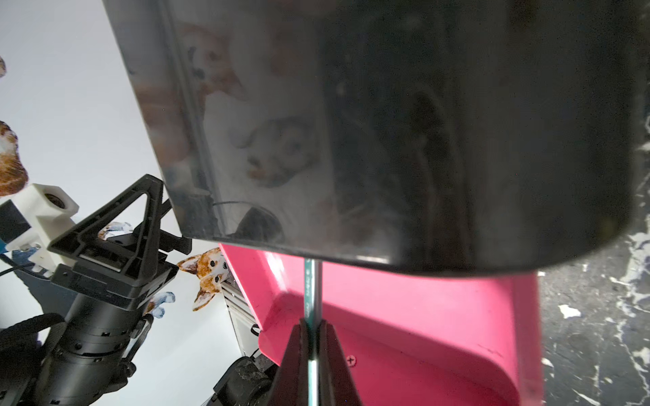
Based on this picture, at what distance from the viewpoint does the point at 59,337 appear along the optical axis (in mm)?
195

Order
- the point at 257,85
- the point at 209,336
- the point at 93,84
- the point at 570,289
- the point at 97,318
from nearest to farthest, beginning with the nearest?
the point at 257,85, the point at 570,289, the point at 97,318, the point at 93,84, the point at 209,336

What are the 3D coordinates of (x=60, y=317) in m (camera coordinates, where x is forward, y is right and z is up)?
(0.196, -0.221, -0.090)

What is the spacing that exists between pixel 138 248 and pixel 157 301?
19.99 inches

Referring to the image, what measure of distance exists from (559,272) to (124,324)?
1.210 ft

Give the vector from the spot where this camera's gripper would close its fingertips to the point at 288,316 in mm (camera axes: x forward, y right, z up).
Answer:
(98, -23, -37)

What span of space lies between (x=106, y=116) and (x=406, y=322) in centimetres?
64.5

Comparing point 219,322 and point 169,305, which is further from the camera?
point 219,322

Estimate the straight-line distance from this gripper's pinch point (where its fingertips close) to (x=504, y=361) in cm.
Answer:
8.1

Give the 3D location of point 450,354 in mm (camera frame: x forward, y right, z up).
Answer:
(114, 68, -70)

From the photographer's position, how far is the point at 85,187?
0.468 metres

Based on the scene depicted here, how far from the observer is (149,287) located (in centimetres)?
19.7

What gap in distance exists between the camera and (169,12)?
0.075m

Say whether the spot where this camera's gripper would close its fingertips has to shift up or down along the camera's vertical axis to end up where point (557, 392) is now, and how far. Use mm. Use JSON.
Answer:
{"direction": "down", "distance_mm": 96}

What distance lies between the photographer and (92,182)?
0.474 metres

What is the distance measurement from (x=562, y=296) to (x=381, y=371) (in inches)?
6.19

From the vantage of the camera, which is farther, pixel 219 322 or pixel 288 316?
pixel 219 322

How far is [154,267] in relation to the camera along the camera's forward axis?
0.603 feet

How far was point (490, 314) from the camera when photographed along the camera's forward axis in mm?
95

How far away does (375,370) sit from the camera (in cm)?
13.4

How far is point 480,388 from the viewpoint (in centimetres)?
10.9

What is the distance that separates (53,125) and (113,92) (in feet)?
0.386

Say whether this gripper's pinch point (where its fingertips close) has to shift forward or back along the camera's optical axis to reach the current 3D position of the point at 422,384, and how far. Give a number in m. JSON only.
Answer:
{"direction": "forward", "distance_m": 0.024}

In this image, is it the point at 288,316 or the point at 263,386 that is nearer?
the point at 288,316

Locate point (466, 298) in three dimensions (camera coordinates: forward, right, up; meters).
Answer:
(0.099, 0.066, -0.038)

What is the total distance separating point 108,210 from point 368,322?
21.3 cm

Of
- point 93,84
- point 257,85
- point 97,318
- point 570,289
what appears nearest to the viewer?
point 257,85
